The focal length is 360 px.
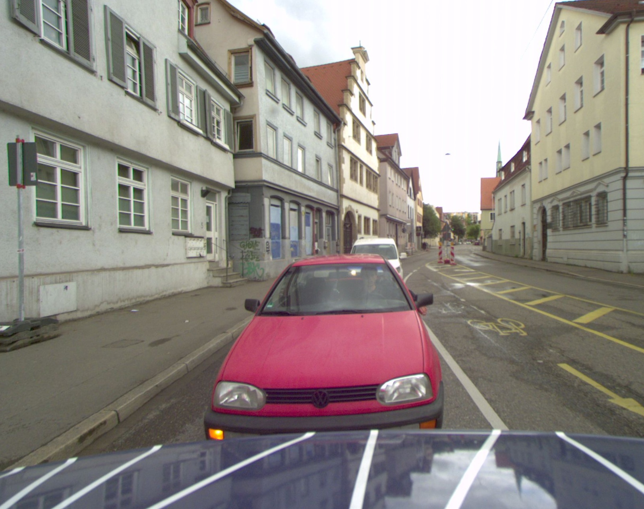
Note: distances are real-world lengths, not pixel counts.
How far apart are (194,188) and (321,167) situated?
34.4ft

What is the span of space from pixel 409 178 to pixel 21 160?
4475 cm

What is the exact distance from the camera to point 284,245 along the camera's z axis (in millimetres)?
16487

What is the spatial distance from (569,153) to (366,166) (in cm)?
1492

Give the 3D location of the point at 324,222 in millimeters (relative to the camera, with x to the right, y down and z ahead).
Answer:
(327, -1857, 21421)

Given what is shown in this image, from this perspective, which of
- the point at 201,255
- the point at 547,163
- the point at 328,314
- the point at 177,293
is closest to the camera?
the point at 328,314

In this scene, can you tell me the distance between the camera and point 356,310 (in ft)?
13.7

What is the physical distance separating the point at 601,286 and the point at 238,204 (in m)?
14.0

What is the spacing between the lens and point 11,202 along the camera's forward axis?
5913 mm

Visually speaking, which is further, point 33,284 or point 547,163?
point 547,163

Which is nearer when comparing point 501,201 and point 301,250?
point 301,250

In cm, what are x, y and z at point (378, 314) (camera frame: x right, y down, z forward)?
(68, 69, 416)

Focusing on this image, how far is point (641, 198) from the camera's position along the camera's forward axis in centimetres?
1350

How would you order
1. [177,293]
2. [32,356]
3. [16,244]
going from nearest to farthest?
1. [32,356]
2. [16,244]
3. [177,293]

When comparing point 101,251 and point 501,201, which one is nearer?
point 101,251

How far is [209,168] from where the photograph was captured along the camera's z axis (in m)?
12.4

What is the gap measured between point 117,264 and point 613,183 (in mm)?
18690

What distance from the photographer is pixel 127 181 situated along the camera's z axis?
9318mm

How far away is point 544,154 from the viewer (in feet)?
73.5

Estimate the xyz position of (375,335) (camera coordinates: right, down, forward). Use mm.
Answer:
(464, 678, 3002)

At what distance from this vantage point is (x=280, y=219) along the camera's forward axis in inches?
646

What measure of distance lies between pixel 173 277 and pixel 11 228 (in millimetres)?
5017

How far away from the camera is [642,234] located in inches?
533
